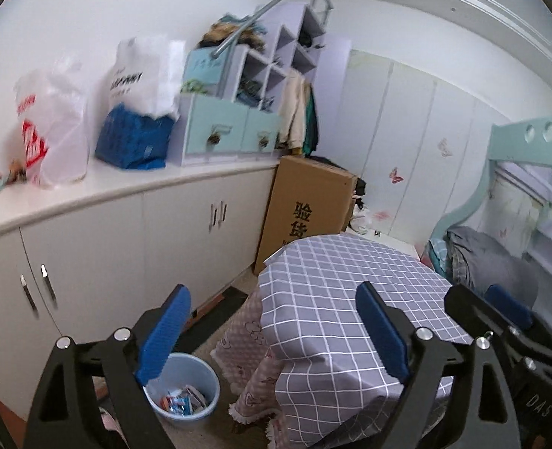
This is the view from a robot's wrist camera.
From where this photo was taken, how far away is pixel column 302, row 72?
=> ~165 cm
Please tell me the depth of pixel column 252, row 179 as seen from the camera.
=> ~118 cm
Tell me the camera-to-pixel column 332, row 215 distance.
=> ~129 cm
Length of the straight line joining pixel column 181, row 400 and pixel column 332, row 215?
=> ~118 cm
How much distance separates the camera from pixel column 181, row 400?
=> ~63 cm
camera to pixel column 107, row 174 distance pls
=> ~59 cm
